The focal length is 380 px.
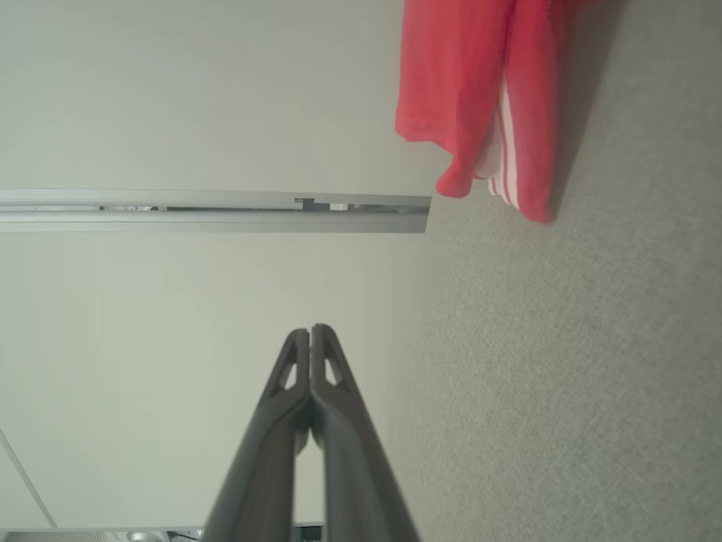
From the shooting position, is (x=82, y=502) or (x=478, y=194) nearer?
(x=478, y=194)

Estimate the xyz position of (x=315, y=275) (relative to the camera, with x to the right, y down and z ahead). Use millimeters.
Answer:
(-89, 8, 740)

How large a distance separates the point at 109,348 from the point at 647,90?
878mm

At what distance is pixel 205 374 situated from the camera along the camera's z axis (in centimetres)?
78.0

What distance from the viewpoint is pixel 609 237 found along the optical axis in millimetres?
181

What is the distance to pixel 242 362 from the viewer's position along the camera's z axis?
782mm

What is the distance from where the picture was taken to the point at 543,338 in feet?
0.709

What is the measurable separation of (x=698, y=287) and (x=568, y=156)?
0.095 metres

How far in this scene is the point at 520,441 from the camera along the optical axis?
0.229 m

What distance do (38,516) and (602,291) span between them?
134.4 centimetres

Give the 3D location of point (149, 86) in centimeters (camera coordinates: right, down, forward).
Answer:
(-34.0, -29.9, 59.4)

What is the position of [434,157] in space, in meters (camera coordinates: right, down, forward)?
(0.120, -0.188, 0.675)

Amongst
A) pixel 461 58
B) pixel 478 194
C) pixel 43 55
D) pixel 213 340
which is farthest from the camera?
pixel 213 340

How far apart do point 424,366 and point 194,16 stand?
0.603 metres

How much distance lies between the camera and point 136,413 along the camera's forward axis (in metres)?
0.785

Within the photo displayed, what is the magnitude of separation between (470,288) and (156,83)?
1.945ft

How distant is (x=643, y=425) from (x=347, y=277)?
60.9 centimetres

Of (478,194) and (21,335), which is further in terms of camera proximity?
(21,335)

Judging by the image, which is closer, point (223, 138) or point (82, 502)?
point (223, 138)

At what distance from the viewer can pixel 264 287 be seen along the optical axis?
736 millimetres

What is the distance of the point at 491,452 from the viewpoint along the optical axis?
10.20 inches

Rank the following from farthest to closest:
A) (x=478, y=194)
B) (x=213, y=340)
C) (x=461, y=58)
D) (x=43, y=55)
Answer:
(x=213, y=340) → (x=43, y=55) → (x=478, y=194) → (x=461, y=58)

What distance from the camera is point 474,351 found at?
291 millimetres
